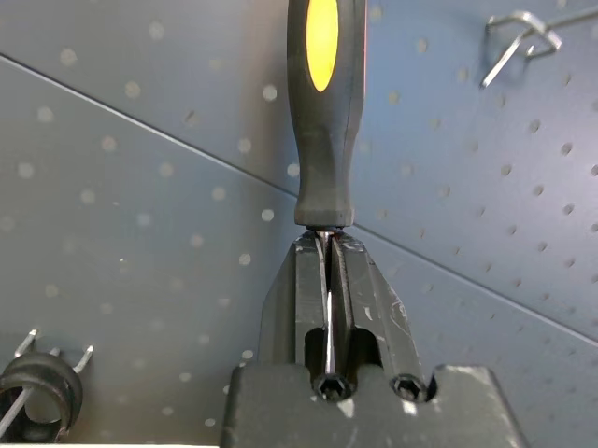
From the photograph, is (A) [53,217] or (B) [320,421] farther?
(A) [53,217]

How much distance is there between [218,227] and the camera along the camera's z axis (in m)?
0.168

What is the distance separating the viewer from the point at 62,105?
14.1cm

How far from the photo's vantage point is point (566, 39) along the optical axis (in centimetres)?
17.0

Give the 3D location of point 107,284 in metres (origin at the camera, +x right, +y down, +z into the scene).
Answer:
(-0.087, 0.028, 0.168)

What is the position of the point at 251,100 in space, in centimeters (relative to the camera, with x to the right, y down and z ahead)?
(-1.9, -5.1, 15.3)

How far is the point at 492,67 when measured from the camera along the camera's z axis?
16.8cm

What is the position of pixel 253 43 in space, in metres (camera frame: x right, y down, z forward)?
(-0.018, -0.072, 0.147)

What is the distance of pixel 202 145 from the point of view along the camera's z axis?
0.155 meters

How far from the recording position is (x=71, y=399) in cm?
15.8

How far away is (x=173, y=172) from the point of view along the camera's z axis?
0.513ft

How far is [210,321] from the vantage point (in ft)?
0.602

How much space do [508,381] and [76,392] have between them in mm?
250

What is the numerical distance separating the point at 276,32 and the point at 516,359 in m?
0.237

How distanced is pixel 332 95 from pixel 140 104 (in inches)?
3.27

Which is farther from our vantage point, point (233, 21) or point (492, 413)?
point (233, 21)

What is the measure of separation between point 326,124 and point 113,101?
0.294 feet

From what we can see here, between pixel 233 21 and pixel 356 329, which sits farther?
pixel 233 21

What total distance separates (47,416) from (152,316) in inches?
2.28

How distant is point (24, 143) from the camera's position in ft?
0.469

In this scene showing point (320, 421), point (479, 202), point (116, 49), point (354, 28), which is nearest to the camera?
point (320, 421)

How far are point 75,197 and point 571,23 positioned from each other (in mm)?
231

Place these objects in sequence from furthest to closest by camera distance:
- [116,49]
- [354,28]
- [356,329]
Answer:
1. [116,49]
2. [354,28]
3. [356,329]
